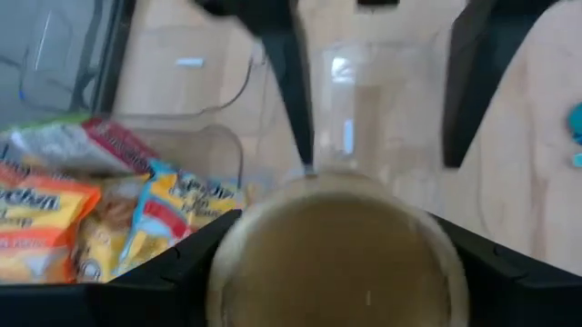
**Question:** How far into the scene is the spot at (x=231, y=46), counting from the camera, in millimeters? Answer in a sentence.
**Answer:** Along the camera's viewing axis, the spot at (x=231, y=46) is 370mm out.

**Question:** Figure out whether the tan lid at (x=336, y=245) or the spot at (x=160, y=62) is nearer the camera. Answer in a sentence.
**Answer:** For the spot at (x=160, y=62) versus the tan lid at (x=336, y=245), closer to the camera is the tan lid at (x=336, y=245).

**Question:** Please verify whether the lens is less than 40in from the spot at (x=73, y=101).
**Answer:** Yes

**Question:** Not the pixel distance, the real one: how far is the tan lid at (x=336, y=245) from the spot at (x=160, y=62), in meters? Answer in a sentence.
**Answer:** The tan lid at (x=336, y=245) and the spot at (x=160, y=62) sit about 0.407m from each other.

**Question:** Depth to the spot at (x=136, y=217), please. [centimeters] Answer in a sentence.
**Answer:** The estimated depth of the spot at (x=136, y=217) from the camera is 26.6cm.

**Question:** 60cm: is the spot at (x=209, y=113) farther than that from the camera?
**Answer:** No

